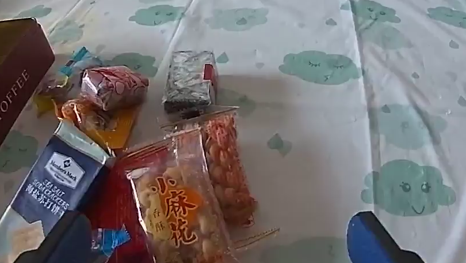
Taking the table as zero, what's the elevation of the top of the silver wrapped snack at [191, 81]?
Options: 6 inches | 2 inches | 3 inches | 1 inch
1 inch
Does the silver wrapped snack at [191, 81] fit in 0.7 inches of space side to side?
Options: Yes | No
No
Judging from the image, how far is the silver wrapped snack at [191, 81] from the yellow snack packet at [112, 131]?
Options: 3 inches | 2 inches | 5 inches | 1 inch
3 inches
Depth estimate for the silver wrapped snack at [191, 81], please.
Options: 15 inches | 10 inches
10 inches
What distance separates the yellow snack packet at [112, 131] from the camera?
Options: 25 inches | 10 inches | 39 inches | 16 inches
10 inches
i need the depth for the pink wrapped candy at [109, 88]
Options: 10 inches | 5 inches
10 inches
